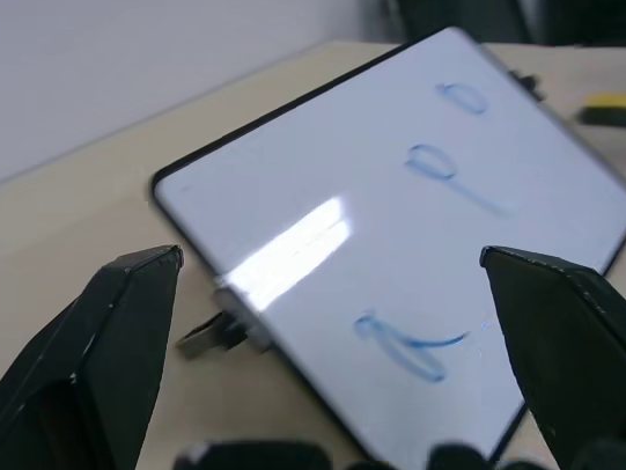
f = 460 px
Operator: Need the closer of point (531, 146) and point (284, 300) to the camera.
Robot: point (284, 300)
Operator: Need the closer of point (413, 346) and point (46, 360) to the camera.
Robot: point (46, 360)
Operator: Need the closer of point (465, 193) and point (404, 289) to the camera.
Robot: point (404, 289)
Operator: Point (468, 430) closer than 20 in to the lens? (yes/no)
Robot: Yes
